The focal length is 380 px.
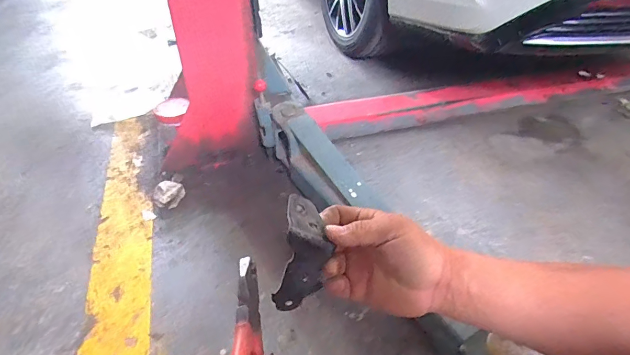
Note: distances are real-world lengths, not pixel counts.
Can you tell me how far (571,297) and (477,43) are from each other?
1001 millimetres

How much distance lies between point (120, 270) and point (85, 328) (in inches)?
5.41

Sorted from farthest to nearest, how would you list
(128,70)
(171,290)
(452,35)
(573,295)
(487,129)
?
(128,70), (487,129), (452,35), (171,290), (573,295)

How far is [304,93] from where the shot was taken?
1462 mm

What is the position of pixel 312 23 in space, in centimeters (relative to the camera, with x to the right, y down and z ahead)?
(-1.3, -82.3, 203.7)

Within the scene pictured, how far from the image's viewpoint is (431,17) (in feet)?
4.030

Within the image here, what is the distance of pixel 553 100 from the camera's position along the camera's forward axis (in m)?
1.353

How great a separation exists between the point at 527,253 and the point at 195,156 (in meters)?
0.900

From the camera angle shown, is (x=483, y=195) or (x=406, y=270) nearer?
(x=406, y=270)

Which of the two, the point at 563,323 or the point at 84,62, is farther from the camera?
the point at 84,62

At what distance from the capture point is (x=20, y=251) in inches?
36.08

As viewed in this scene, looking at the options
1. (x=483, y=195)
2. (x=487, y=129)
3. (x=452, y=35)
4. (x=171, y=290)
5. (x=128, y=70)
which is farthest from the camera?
(x=128, y=70)

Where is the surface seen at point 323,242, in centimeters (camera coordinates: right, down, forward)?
(0.7, 5.6, 32.7)

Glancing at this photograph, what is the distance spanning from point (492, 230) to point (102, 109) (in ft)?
4.392

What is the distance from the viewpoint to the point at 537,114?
1.391 m

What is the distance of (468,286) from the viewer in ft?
1.056

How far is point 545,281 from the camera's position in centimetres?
30.9

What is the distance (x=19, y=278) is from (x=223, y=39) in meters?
0.722

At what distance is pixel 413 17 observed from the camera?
128.8 cm

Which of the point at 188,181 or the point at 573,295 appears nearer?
the point at 573,295

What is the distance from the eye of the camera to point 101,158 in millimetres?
1170

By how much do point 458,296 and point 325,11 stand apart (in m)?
1.771

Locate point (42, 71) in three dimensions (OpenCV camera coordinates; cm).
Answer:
(-116.2, -45.0, 162.7)
